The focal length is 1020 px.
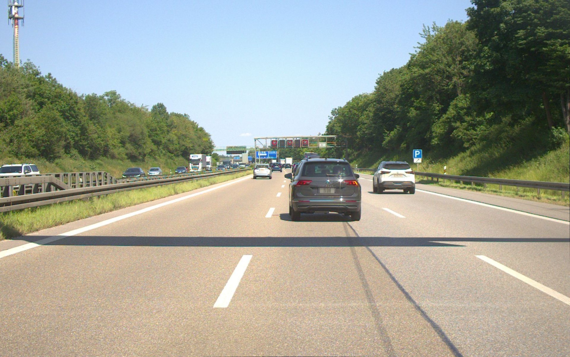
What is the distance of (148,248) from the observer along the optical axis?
17913 millimetres

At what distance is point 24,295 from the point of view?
11.5 meters

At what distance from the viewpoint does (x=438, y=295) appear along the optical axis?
11.9 metres

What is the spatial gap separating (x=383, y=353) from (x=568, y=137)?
5918 cm

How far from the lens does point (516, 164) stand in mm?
72316

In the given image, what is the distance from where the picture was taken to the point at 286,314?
10393 mm

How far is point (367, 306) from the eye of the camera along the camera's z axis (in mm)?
10719

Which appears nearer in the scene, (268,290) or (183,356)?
(183,356)

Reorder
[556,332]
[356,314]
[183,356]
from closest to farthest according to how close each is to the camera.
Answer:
[183,356]
[556,332]
[356,314]

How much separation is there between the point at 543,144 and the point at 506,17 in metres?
9.78

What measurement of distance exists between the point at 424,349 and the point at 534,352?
34.5 inches

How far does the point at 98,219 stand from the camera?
2638 centimetres

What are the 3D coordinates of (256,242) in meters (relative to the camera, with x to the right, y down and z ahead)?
(-0.50, 1.27, 19.15)

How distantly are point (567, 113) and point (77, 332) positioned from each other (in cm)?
6789

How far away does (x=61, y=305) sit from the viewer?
35.5 ft

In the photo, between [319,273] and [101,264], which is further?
[101,264]

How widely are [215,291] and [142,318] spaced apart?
210 centimetres

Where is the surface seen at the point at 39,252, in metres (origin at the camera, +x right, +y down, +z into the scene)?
(-4.04, 1.28, 16.92)

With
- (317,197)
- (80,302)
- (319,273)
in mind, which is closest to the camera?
(80,302)

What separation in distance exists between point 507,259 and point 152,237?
765 cm

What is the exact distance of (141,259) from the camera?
53.2 ft

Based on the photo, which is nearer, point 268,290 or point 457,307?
point 457,307

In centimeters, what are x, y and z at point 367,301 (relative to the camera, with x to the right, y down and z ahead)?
(94, 139, 1121)
